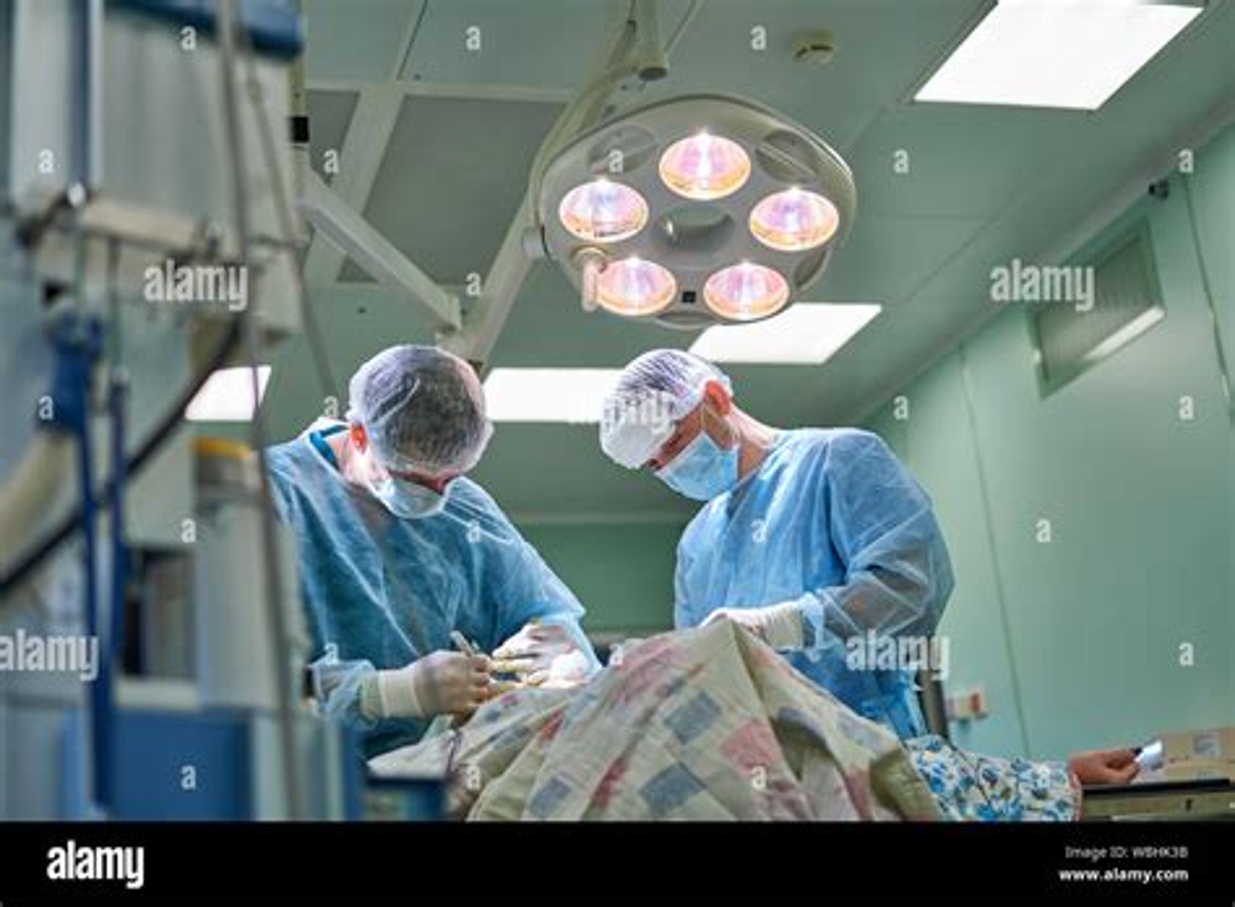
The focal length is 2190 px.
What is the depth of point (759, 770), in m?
2.794
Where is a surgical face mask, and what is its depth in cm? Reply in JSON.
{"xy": [702, 470], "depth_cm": 437.4}
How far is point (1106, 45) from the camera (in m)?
4.870
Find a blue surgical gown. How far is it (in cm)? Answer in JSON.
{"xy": [405, 577], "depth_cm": 390.7}
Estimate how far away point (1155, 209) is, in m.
5.251
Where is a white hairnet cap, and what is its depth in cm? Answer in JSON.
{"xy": [420, 410], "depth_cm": 393.3}
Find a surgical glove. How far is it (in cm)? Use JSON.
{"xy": [431, 686], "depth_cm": 338.4}
